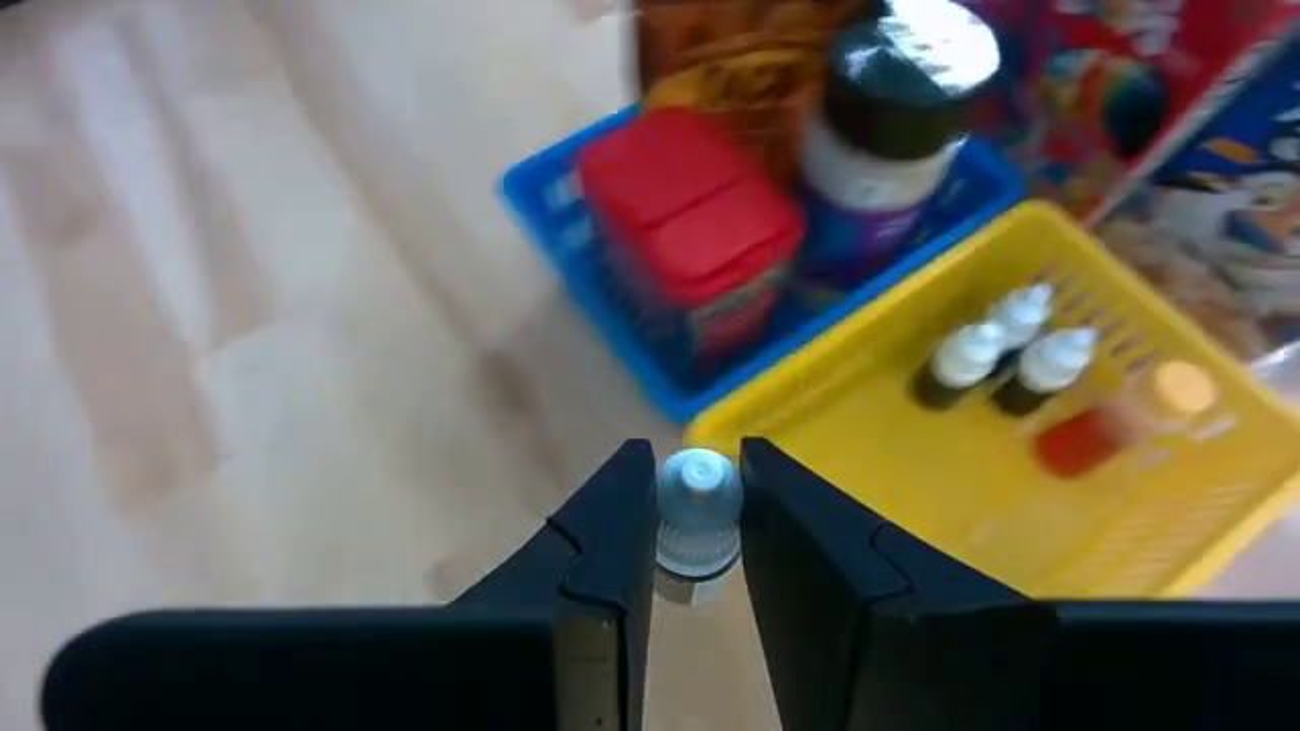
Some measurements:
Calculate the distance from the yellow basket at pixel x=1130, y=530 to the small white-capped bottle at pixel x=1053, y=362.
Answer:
I get 6.2 centimetres.
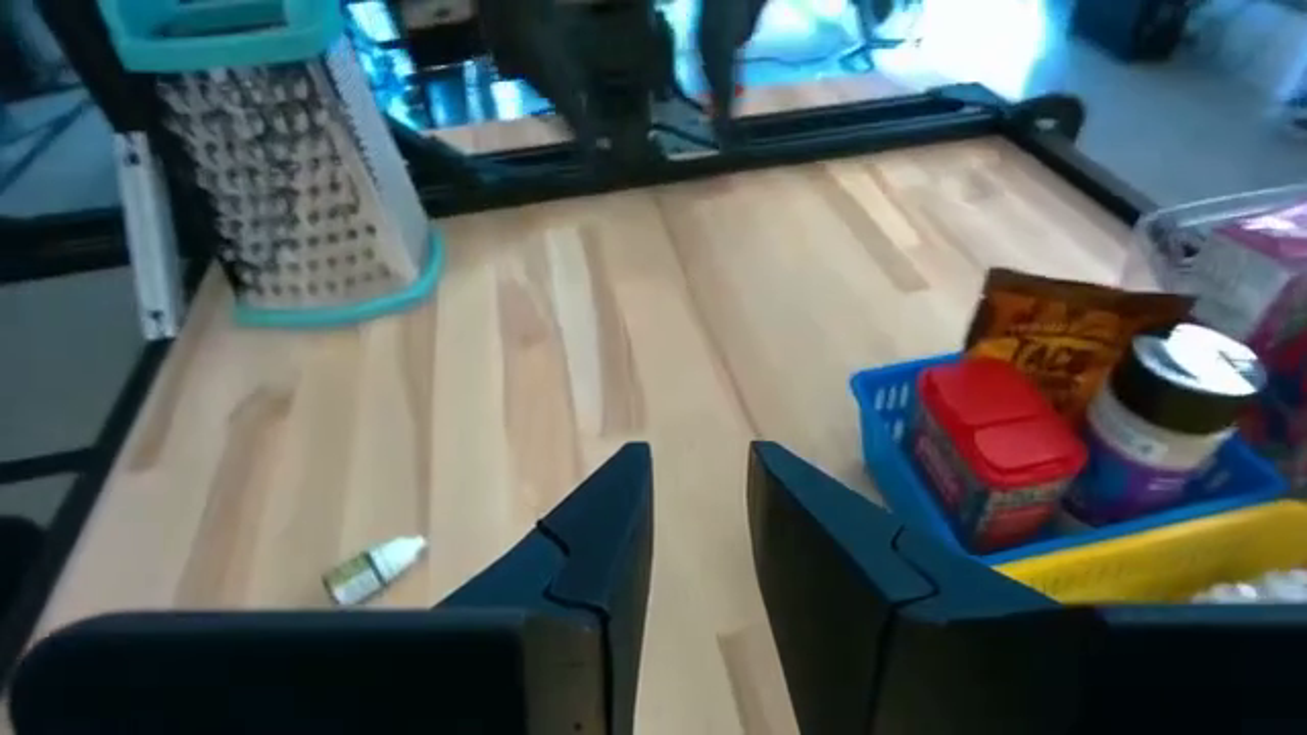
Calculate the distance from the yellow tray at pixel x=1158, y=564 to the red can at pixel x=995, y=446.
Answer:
I get 8.8 centimetres.
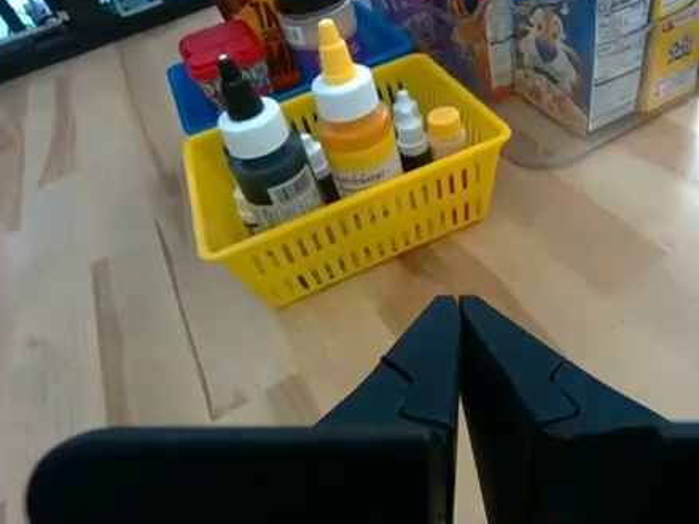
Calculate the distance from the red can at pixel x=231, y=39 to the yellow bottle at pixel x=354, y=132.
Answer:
I get 14.6 centimetres.
